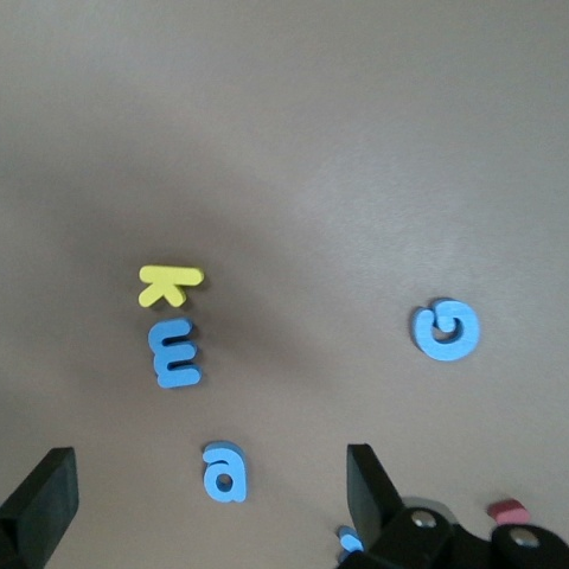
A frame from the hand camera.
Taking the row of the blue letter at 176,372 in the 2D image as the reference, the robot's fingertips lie below it.
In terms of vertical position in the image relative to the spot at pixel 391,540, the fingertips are further up.
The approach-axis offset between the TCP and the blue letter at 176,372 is 87 mm.
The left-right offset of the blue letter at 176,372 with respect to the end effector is 25 mm to the left.
